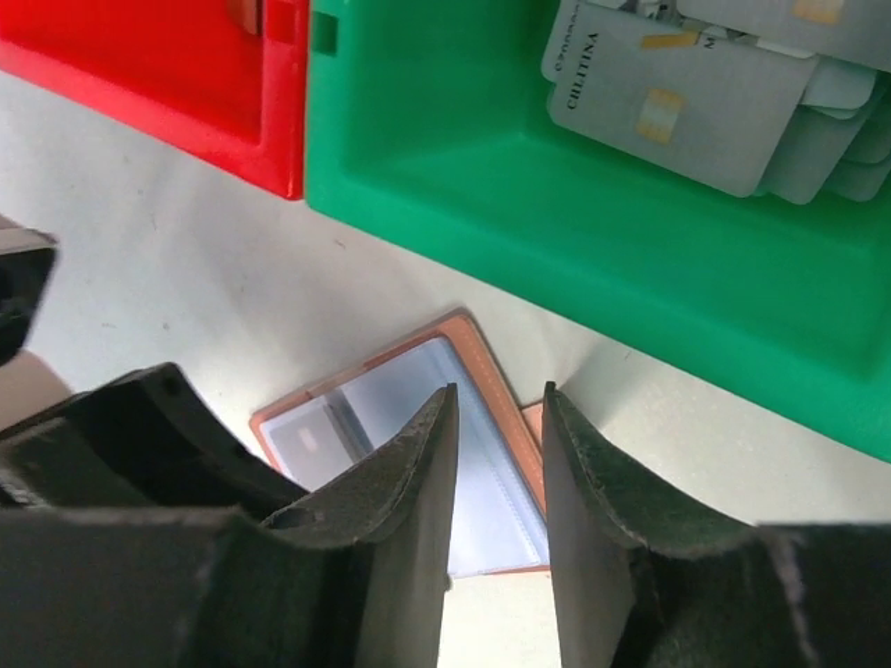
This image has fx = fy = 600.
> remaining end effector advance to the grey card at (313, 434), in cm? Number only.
5.8
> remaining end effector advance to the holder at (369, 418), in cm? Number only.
5.1
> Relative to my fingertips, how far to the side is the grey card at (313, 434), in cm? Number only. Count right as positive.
-8.7
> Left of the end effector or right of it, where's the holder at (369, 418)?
left
